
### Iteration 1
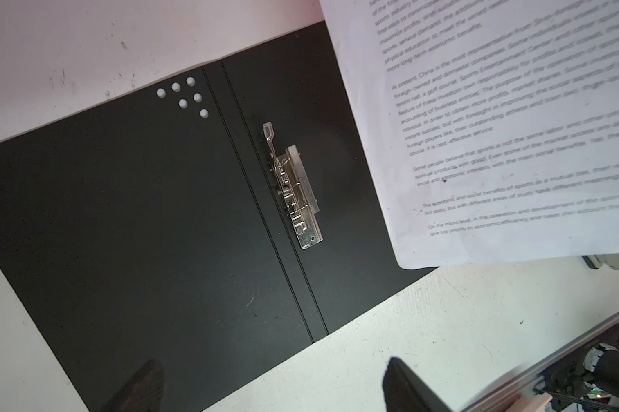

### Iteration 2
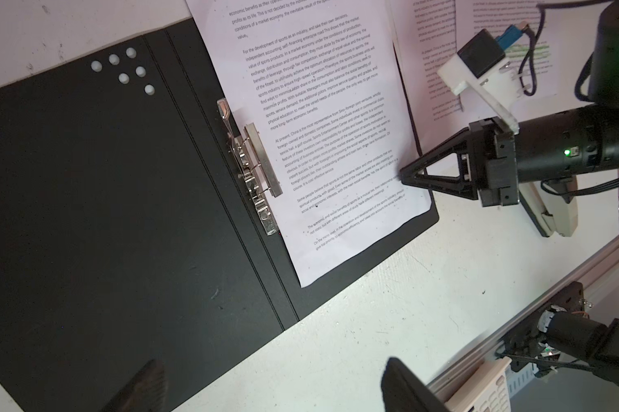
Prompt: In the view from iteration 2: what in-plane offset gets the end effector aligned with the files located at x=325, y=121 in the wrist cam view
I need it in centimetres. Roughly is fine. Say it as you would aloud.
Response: right: seven centimetres / up: five centimetres

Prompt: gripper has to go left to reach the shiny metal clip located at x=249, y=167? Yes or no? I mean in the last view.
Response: yes

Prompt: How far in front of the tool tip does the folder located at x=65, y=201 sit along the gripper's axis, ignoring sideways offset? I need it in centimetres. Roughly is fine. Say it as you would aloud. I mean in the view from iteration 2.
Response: sixteen centimetres

